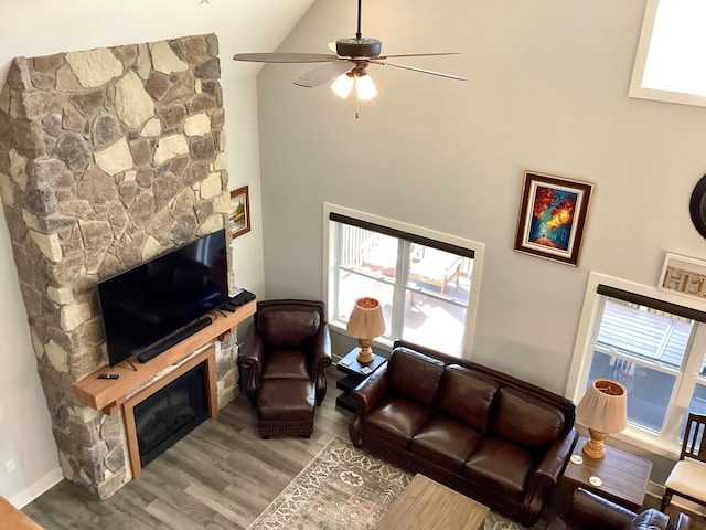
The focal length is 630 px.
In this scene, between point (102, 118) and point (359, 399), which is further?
point (359, 399)

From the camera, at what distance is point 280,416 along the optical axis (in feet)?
19.7

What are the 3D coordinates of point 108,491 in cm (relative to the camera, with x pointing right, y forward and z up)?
(-212, 548, -196)

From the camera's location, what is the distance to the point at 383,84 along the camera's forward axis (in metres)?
5.72

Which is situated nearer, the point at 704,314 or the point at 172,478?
the point at 704,314

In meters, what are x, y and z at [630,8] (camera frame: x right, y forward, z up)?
(1.94, 4.43, 1.79)

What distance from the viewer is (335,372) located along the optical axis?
7.18 m

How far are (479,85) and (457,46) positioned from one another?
1.20ft

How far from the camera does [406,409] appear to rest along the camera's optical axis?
19.5 feet

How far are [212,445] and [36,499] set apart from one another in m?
1.53

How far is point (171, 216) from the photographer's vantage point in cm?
546

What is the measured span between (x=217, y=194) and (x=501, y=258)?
2654mm

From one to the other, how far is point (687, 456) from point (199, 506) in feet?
13.4

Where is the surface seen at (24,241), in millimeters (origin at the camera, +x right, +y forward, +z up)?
(-2381, 4590, 172)

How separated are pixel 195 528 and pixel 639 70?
4932 millimetres

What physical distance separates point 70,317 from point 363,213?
2.86m

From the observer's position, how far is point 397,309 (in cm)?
664

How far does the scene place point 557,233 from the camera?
5242 mm

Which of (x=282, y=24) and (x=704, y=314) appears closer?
(x=704, y=314)

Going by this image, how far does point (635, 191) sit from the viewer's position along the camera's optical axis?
4801mm

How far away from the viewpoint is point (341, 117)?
20.0ft
